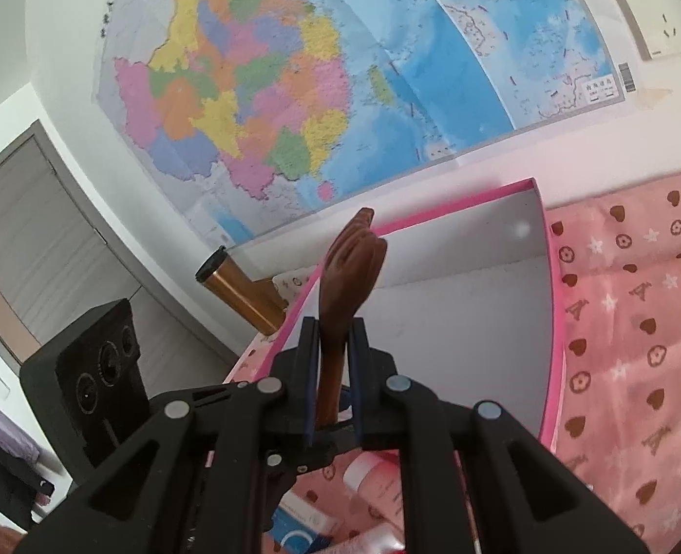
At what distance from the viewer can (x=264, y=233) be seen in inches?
23.38

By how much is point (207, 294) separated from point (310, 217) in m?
0.931

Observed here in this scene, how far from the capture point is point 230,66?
316 mm

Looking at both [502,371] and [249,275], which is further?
[249,275]

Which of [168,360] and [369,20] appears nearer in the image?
[369,20]

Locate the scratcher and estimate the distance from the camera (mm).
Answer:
[349,277], 101 mm

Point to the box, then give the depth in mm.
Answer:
(556, 335), 140 mm

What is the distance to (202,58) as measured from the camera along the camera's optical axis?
1.046 feet

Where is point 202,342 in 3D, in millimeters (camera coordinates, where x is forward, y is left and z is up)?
(1434, 715, -352)

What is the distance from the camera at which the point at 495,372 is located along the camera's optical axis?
249mm

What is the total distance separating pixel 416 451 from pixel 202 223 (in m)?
0.772

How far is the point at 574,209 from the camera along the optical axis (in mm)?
241

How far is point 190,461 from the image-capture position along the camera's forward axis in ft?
0.197

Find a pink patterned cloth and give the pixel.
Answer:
(646, 335)

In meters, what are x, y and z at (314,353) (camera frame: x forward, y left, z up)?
(0.102, 0.009, -0.027)

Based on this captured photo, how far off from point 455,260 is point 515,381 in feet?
0.564

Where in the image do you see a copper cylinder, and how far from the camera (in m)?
(241, 294), 0.562 m

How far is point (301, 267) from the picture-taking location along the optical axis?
617 millimetres

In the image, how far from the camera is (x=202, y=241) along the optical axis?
30.98 inches

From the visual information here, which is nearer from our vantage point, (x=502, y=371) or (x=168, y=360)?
(x=502, y=371)

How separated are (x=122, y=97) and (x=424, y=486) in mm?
810
